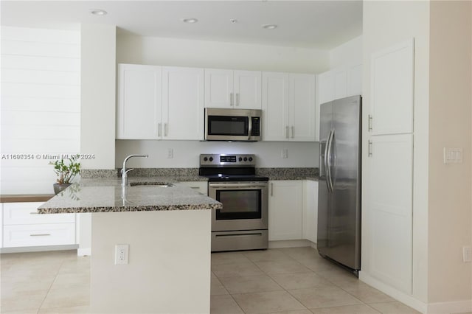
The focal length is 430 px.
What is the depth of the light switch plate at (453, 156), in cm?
310.4
